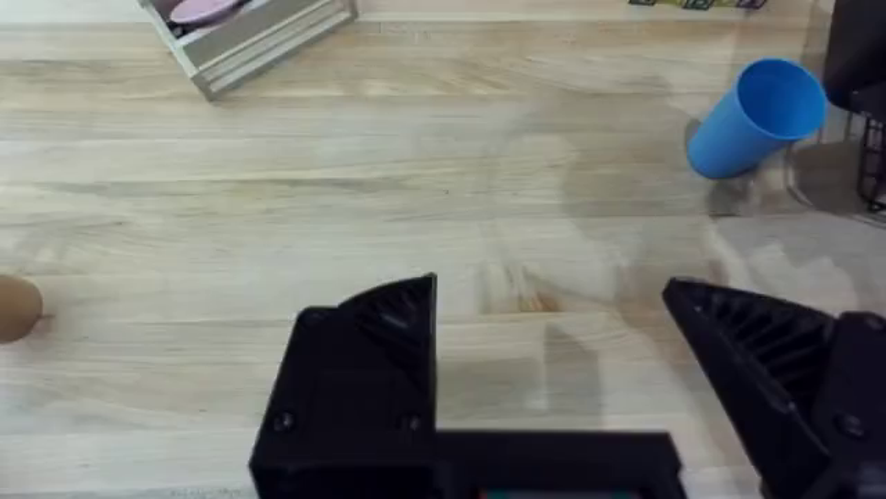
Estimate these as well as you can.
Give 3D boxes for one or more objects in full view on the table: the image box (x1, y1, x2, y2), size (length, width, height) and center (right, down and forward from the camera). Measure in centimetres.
blue plastic cup: [688, 58, 826, 179]; [8.1, 7.4, 10.4]; [27.8, -11.3, 46.9] cm

